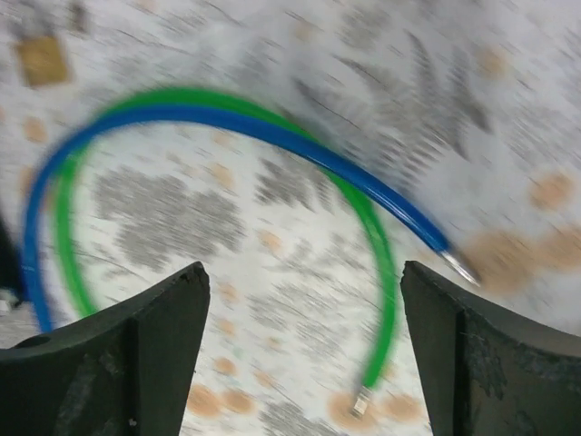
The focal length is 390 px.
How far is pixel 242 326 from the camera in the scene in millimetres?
326

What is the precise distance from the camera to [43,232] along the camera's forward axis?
357 mm

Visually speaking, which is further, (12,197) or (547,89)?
(12,197)

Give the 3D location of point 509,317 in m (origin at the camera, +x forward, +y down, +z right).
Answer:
(0.089, 0.023, 0.051)

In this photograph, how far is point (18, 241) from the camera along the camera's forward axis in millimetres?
371

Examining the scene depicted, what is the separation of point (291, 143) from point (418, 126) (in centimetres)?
7.6

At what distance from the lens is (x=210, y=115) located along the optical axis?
249 mm

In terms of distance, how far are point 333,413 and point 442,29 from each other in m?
0.297

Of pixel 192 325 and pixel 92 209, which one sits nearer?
pixel 192 325

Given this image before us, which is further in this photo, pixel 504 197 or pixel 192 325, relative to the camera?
pixel 504 197

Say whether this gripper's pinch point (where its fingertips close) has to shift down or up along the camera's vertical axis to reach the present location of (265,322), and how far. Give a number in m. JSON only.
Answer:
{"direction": "down", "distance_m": 0.064}

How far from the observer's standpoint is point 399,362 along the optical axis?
0.291m

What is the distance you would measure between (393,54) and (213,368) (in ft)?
0.957

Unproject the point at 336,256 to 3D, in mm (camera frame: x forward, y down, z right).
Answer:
(278, 27, 33)

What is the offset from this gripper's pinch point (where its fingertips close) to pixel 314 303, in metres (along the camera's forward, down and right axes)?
(0.147, 0.045, 0.013)

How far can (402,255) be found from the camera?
0.262 m

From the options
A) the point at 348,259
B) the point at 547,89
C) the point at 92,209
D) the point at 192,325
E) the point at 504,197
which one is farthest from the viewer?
the point at 92,209

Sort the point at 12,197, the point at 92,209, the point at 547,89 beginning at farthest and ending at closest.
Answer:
the point at 12,197
the point at 92,209
the point at 547,89

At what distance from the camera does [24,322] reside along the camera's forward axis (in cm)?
41.2

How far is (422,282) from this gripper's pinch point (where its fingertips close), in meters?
0.045

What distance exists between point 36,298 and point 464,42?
40.6 cm

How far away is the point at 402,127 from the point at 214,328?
0.729 feet

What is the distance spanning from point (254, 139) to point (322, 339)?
160 mm

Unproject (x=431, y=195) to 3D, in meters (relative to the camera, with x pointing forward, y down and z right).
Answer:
(0.243, -0.014, 0.089)

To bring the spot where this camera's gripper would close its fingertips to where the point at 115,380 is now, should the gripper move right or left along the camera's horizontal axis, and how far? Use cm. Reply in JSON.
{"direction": "left", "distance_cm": 4.1}

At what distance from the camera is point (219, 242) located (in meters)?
0.304

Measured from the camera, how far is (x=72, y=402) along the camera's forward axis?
6.5cm
